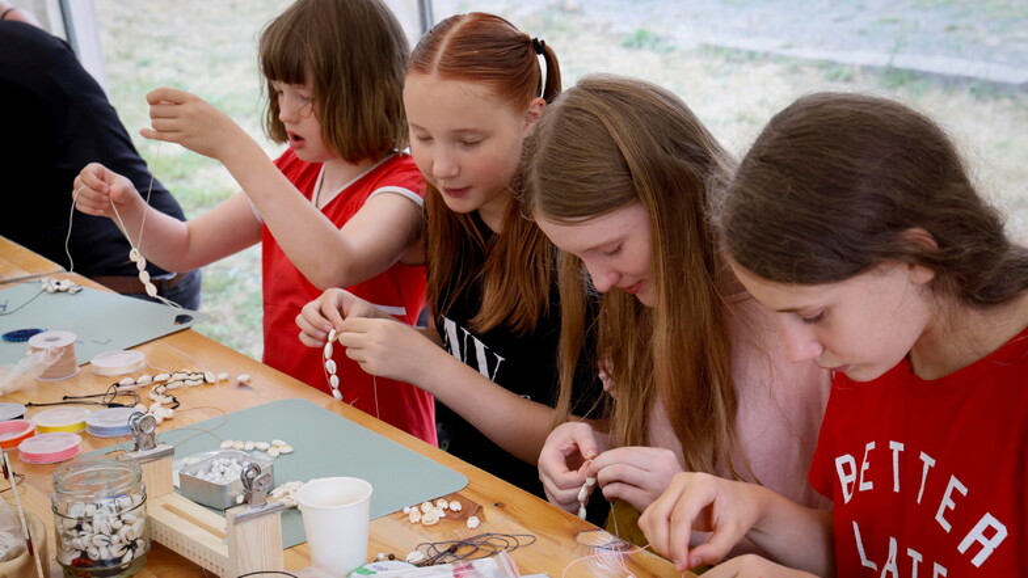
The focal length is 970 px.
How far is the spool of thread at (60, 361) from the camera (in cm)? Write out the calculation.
Edges: (54, 330), (54, 380)
Actual size ≈ 8.4 cm
Size in the image = 380 - 330 = 50 px
Distance = focal length · actual size / size in the image = 970 · 8.4 / 50 = 163.0 cm
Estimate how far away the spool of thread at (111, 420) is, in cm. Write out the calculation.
Edges: (87, 432), (137, 409)
Actual size ≈ 8.1 cm
Size in the image = √((137 - 87)² + (432 - 409)²) = 55 px
Distance = focal length · actual size / size in the image = 970 · 8.1 / 55 = 142.9 cm
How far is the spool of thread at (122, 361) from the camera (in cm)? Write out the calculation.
Edges: (90, 365), (146, 359)
Actual size ≈ 9.6 cm
Size in the image = √((146 - 90)² + (365 - 359)²) = 56 px
Distance = focal length · actual size / size in the image = 970 · 9.6 / 56 = 166.3 cm
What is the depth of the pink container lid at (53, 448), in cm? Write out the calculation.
Edges: (18, 450), (81, 445)
Actual size ≈ 8.9 cm
Size in the image = √((81 - 18)² + (450 - 445)²) = 63 px
Distance = focal length · actual size / size in the image = 970 · 8.9 / 63 = 137.0 cm
